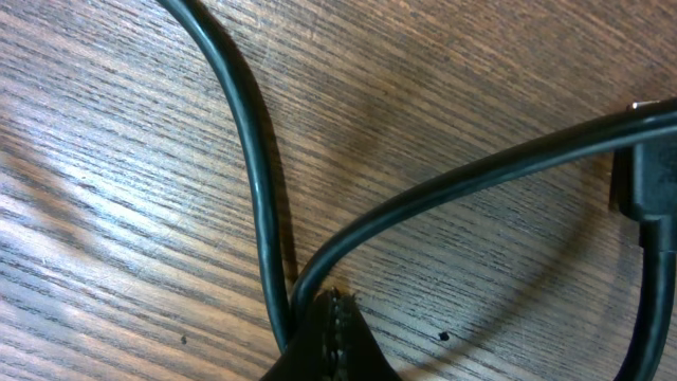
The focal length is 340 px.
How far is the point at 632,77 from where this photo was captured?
0.08 m

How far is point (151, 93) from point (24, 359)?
9.0 cm

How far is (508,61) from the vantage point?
3.01 inches

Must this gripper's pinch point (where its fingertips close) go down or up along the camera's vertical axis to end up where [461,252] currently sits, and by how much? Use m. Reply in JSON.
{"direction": "up", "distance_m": 0.017}

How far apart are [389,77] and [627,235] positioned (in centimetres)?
7.9

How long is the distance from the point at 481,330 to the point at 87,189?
0.11 m

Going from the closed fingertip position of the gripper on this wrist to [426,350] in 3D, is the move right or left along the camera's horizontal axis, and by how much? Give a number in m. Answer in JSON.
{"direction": "right", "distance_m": 0.028}

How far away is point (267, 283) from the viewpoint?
0.294 feet

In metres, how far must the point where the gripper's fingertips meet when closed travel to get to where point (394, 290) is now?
0.02

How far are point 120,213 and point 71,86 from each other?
0.101 ft

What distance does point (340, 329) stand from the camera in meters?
0.08

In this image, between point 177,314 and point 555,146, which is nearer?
point 555,146

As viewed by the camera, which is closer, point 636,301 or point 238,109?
point 238,109

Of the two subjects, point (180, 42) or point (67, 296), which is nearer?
point (180, 42)

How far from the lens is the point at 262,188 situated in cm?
8.2

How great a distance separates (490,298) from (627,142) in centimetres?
5.2

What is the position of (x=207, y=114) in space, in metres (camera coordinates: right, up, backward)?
(-0.030, 0.018, -0.078)

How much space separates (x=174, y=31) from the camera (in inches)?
2.85

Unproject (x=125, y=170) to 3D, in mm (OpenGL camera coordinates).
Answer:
(-51, 5, -82)

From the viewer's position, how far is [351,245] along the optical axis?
8.7 cm

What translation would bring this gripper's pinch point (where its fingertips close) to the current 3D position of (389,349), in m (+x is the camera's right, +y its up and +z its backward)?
(0.016, -0.014, -0.008)

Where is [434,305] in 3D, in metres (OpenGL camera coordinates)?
(0.027, -0.033, -0.098)

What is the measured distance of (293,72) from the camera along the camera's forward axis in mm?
76

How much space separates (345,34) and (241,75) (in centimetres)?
2.4

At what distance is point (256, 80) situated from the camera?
0.08 metres
